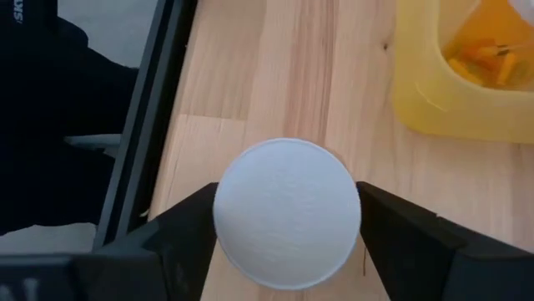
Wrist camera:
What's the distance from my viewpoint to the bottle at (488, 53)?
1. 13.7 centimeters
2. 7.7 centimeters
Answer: 1
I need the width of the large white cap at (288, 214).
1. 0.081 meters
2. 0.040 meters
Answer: 2
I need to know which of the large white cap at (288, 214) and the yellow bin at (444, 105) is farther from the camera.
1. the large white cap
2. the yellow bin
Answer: 2
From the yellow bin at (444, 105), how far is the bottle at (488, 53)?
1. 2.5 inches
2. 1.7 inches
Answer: 1
